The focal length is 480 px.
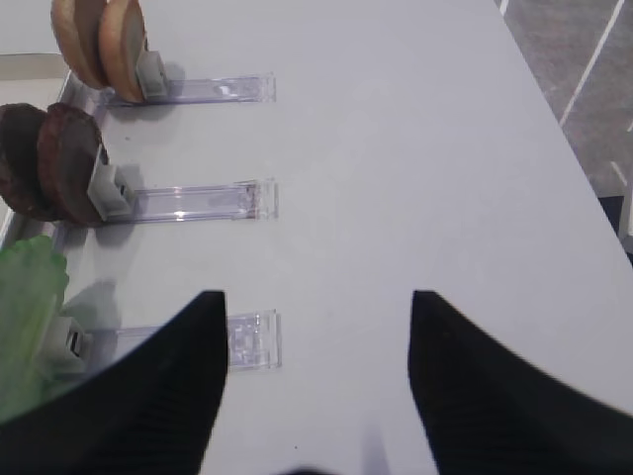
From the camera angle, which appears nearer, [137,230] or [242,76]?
[137,230]

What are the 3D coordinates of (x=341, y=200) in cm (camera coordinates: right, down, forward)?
(1.9, -1.9, 41.2)

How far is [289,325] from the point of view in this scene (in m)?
0.34

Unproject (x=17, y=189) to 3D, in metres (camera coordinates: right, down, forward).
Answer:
(-0.206, -0.022, 0.332)

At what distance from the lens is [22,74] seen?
1.670ft

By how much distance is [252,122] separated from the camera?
0.47m

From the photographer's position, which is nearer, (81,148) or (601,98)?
(81,148)

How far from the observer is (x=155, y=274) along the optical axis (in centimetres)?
37.0

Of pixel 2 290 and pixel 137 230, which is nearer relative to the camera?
pixel 2 290

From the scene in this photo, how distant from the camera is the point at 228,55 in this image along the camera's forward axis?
20.99 inches

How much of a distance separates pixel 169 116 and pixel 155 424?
443 millimetres

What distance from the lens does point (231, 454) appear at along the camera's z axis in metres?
0.29

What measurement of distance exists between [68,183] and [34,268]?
72 mm

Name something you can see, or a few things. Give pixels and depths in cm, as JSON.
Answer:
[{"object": "meat patties", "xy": [53, 161], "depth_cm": 32.2}]

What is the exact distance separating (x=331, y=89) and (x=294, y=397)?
312 millimetres

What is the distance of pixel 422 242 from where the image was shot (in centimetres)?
38.5

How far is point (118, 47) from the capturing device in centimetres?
41.4

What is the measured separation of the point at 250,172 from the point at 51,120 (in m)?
0.16
